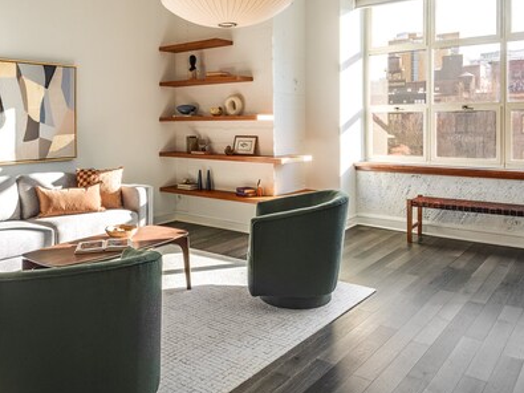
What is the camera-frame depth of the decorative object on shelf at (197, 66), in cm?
632.0
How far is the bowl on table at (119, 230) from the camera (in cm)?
383.8
